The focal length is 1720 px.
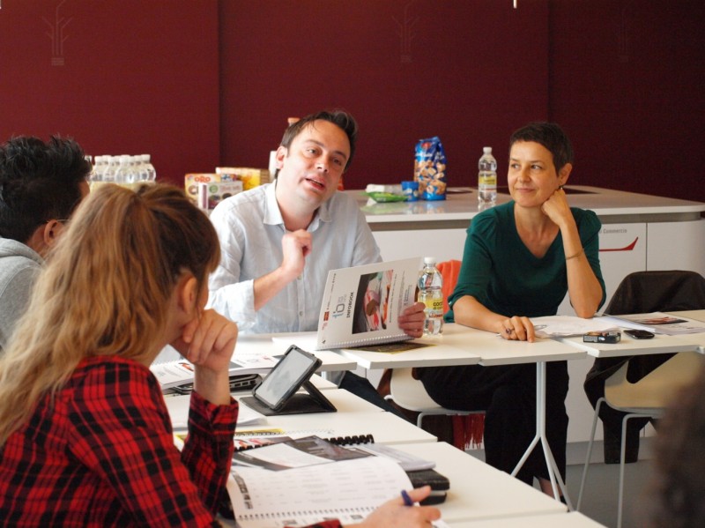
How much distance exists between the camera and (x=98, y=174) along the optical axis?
792cm

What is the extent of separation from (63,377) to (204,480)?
525mm

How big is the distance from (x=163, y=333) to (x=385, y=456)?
0.66 metres

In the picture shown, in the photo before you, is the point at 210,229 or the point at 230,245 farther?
the point at 230,245

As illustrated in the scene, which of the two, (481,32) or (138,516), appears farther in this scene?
(481,32)

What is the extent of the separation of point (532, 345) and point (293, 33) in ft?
22.4

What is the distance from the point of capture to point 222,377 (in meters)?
2.81

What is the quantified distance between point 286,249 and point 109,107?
6141 millimetres

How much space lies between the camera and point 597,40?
40.3 feet

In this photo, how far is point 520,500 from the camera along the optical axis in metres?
2.77

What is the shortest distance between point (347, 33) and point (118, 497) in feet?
31.1

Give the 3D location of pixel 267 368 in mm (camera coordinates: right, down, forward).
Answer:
(-207, 253, 4187)

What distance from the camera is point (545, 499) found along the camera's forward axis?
109 inches

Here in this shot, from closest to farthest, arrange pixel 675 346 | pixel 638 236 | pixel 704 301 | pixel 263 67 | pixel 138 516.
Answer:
pixel 138 516, pixel 675 346, pixel 704 301, pixel 638 236, pixel 263 67

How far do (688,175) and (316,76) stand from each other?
311 cm

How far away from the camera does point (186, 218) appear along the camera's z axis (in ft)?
7.97

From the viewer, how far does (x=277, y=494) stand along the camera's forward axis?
2640mm

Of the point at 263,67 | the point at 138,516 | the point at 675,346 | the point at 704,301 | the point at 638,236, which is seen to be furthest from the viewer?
the point at 263,67

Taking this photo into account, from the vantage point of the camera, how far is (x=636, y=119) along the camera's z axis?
492 inches

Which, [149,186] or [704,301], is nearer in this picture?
[149,186]

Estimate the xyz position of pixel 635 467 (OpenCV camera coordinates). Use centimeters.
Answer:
(114, 82, 693)

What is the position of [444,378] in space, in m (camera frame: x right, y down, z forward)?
(0.29, 0.37, 5.50)

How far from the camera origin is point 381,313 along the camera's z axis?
479 cm
